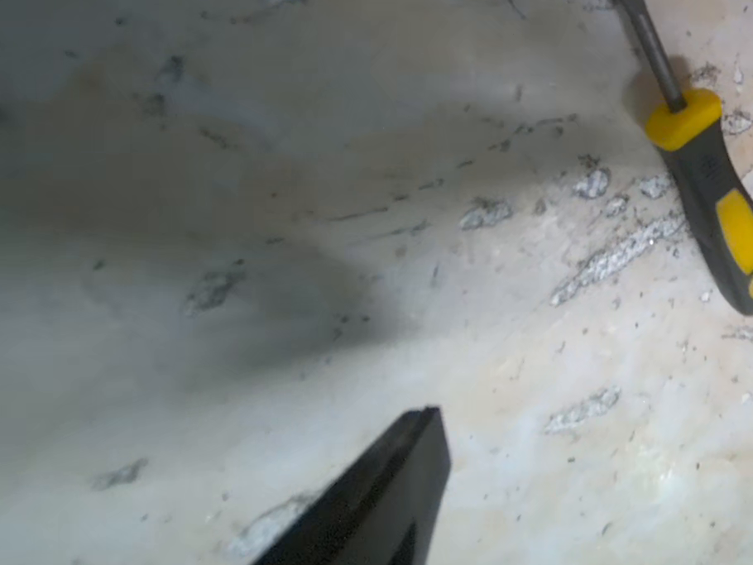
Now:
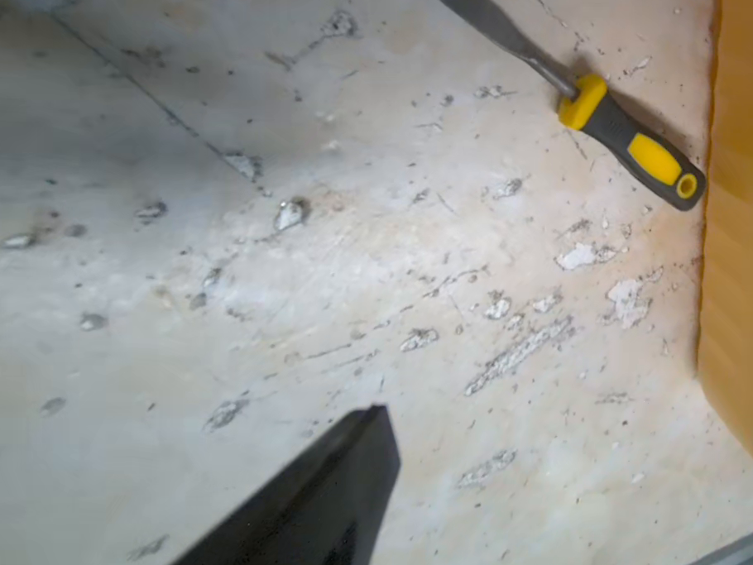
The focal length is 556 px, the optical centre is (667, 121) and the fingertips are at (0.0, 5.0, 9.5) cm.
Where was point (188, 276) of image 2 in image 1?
[132, 63]
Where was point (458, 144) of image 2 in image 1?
out of view
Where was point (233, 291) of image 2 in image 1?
[205, 98]
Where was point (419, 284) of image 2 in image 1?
[482, 130]
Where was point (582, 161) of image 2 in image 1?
out of view
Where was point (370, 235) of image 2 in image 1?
[406, 39]
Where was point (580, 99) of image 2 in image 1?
out of view
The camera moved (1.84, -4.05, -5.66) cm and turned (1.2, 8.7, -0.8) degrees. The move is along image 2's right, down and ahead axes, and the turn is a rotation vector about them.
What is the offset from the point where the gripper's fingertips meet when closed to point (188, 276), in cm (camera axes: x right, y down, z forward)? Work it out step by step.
Same point in image 1: (132, 63)
Lens distortion: small
Corrected for the turn = (132, 63) rotated by (-1.2, -8.7, 0.8) degrees = (-57, 56)
Parallax in x = -57 - 188 = -245 px
Pixels from centre = -57 - 667 = -724 px
Depth = (focal length × move right - pixels from centre × move ahead) / parallax = (556 × 1.84 - (-724) × (-5.66)) / (-245) = (1023.04 - 4097.84) / (-245) = -3074.8 / (-245) = 12.6 cm
Right of the camera ≈ -10.9 cm
Down from the camera ≈ 3.3 cm
Offset = (right, down, depth) - fingertips = (-10.9, 3.3, 12.6) - (0.0, 5.0, 9.5) = (-10.9, -1.7, 3.1) cm
Would the fingertips close on that exact spot? no
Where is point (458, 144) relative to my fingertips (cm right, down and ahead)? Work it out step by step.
Same point in image 1: out of view, so can't triangulate
Depth by eye ≈ 15.4 cm
Right of the camera = (x - centre x) × depth / focal length = (458 - 667) × 15.4 / 556 = -5.8 cm
Down from the camera = (y - centre y) × depth / focal length = (144 - 121) × 15.4 / 556 = 0.6 cm
Offset = (right, down, depth) - fingertips = (-5.8, 0.6, 15.4) - (0.0, 5.0, 9.5) = (-5.8, -4.4, 5.9) cm
Would the fingertips close on that exact spot? no
